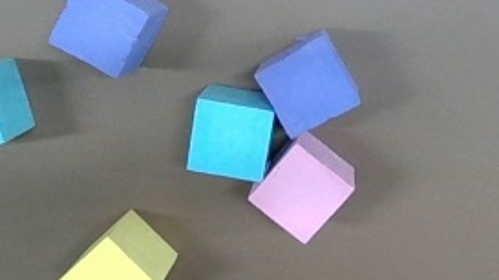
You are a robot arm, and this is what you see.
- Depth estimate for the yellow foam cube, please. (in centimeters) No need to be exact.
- The depth is 57 centimetres.
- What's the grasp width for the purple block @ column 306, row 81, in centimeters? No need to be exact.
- Maybe 6 centimetres.
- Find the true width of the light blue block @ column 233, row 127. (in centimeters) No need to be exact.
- My estimate is 6 centimetres.
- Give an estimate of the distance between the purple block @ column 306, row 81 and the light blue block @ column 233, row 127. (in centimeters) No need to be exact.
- Just about 7 centimetres.
